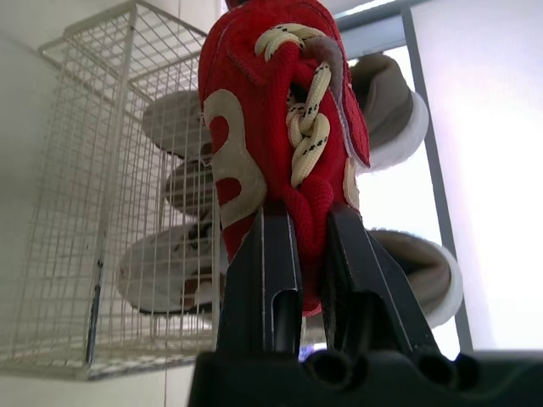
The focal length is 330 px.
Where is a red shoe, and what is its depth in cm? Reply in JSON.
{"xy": [283, 116], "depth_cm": 9.1}
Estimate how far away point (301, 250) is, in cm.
7.4
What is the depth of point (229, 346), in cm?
6.1
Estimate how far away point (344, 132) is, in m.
0.095
